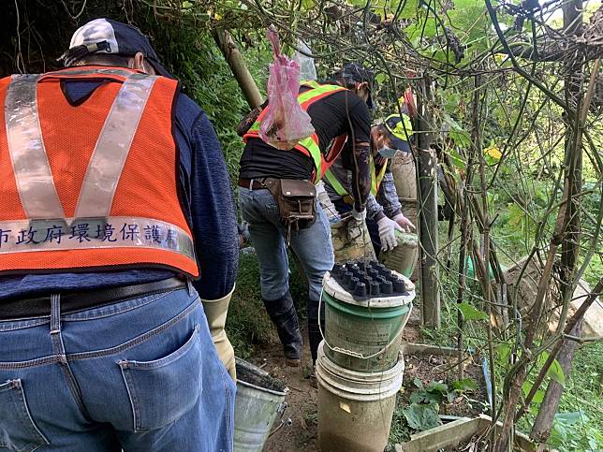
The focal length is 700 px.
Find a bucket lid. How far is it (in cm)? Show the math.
Position in the image: (371, 301)
Edges: (323, 288), (414, 298)
Span in pixels = √((414 − 323)² + (298 − 288)²) = 92 px
True span ≈ 29.8 cm
Distance from the camera = focal length × true span ÷ span in pixels = 700 × 29.8 ÷ 92 = 226.7 cm
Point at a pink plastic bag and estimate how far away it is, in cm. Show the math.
Position in the image: (284, 103)
Edges: (274, 31), (286, 149)
Span in pixels = √((286 − 274)² + (149 − 31)²) = 119 px
True span ≈ 39.7 cm
Distance from the camera = focal length × true span ÷ span in pixels = 700 × 39.7 ÷ 119 = 233.5 cm
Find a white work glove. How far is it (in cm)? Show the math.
Position in the image: (218, 330)
Edges: (213, 299), (233, 379)
Span in pixels = √((233 − 213)² + (379 − 299)²) = 82 px
True span ≈ 23.4 cm
Distance from the camera = focal length × true span ÷ span in pixels = 700 × 23.4 ÷ 82 = 199.8 cm
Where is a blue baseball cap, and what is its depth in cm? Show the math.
Position in the image: (111, 43)
Edges: (71, 37), (154, 50)
Span in pixels = √((154 − 71)² + (50 − 37)²) = 84 px
True span ≈ 21.5 cm
Distance from the camera = focal length × true span ÷ span in pixels = 700 × 21.5 ÷ 84 = 179.2 cm
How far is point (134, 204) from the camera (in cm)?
161.0
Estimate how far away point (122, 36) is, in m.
1.810
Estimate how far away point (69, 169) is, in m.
1.595
